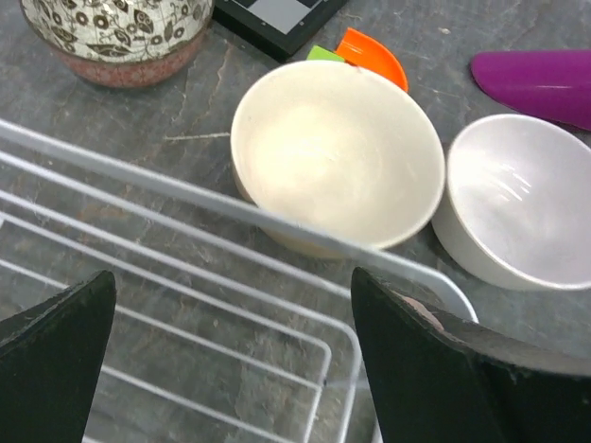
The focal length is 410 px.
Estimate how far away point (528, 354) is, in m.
0.07
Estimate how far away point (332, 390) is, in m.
0.23
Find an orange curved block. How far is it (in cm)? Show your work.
Position in the image: (359, 49)
Opposite edges: (341, 41), (404, 72)
Apparent span = sqrt((404 - 341)^2 + (72 - 41)^2) = 70 px
Physical span: about 5.4 cm
Depth = focal length * physical span / apparent span = 410 * 5.4 / 70 = 31.6 cm
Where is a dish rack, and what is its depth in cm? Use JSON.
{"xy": [309, 380], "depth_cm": 23.1}
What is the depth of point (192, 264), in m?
0.25
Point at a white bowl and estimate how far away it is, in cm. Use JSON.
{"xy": [532, 221], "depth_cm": 27.4}
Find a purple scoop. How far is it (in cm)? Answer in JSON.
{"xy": [563, 85], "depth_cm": 30.5}
